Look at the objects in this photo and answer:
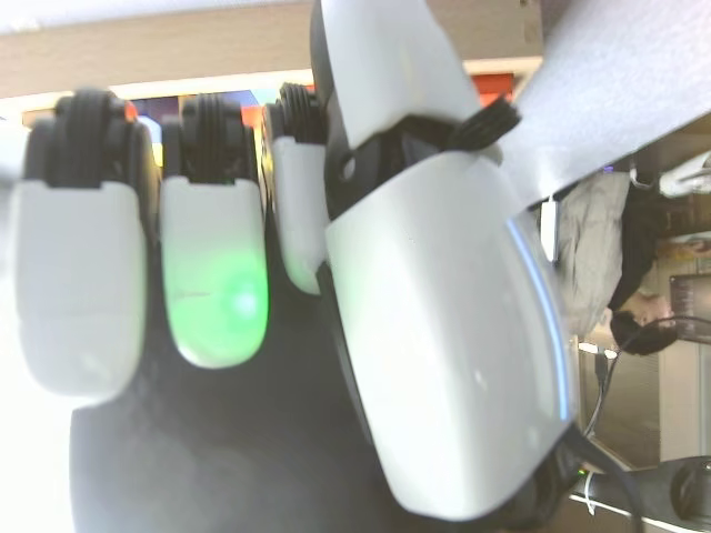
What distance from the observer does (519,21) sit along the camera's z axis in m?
0.131

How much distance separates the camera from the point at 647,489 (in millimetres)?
470

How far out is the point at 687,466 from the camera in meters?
0.446

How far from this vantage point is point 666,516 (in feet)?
1.441
